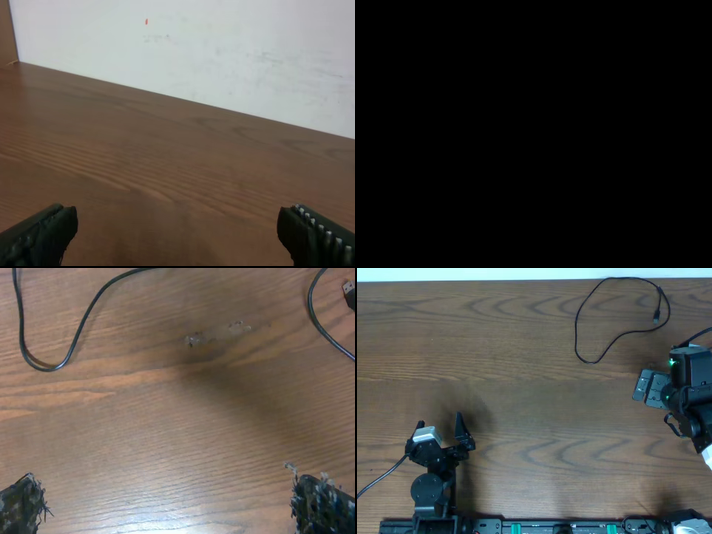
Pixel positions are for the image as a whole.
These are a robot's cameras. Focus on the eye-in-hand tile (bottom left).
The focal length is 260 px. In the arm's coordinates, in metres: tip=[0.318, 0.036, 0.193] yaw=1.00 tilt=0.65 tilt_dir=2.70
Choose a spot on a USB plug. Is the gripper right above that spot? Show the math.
USB plug: at (352, 291)
Where the gripper would land: (178, 477)
Error right in the image ~ 0.207 m
Error up in the image ~ 0.214 m
Image right, in the arm's axes = (cos(yaw), sin(yaw)) = (cos(1.00), sin(1.00)) = (0.540, 0.841)
Image up, in the arm's axes = (-sin(yaw), cos(yaw)) = (-0.841, 0.540)
Move = error right * image right + error up * image up = 0.207 * (0.540, 0.841) + 0.214 * (-0.841, 0.540) = (-0.068, 0.290) m
New position = tip + move = (0.318, 0.036) + (-0.068, 0.290) = (0.250, 0.326) m
Distance to move = sqrt((-0.068)**2 + 0.290**2) = 0.298 m
Lined up (within 0.02 m)? 0.298 >= 0.02, so no
